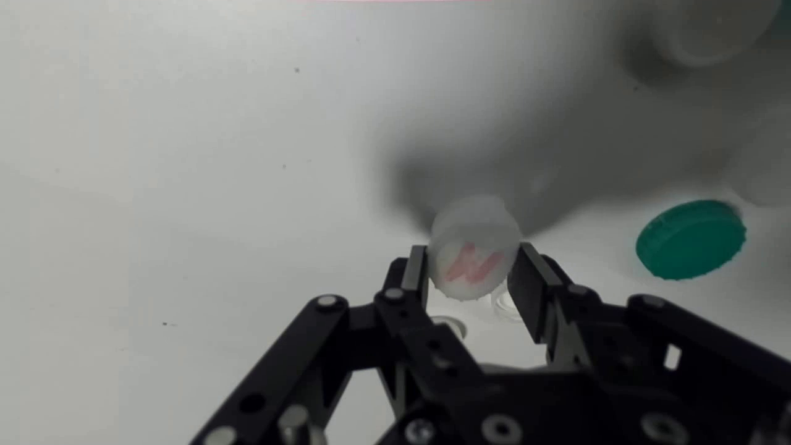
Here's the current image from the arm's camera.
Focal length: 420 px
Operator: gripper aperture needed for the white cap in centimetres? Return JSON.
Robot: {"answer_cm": 3.5}
